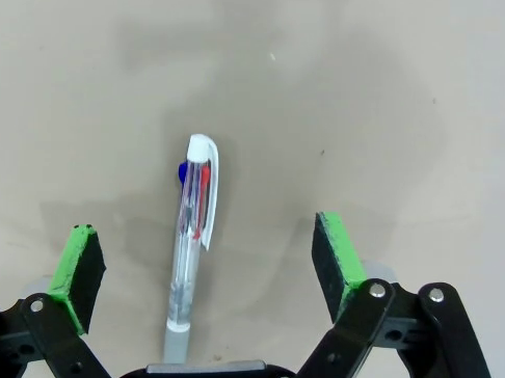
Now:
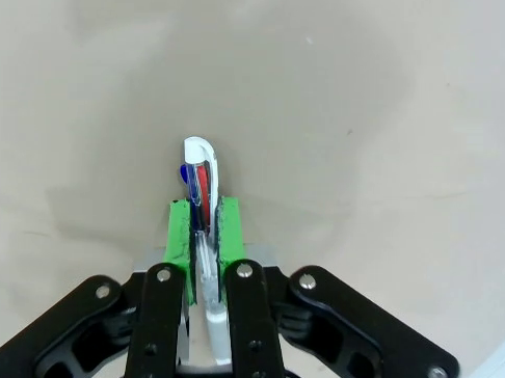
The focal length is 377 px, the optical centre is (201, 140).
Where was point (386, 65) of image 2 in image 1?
[358, 80]
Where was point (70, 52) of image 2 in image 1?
[42, 71]
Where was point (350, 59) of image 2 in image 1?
[317, 75]
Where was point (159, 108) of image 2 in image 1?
[124, 126]
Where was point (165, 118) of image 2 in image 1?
[130, 136]
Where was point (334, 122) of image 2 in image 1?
[303, 141]
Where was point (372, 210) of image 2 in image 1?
[354, 236]
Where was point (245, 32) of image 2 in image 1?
[204, 50]
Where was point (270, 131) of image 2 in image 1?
[235, 150]
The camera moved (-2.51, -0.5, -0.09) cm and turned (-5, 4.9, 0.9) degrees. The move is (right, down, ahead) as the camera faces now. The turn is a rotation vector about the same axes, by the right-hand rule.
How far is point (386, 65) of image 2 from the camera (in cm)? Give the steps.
Same point in image 1: (358, 80)
Lens distortion: too large to triangulate
Depth ~ 13.0 cm
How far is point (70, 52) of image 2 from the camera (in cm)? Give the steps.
Same point in image 1: (42, 71)
Lens distortion: too large to triangulate
Depth ~ 12.3 cm
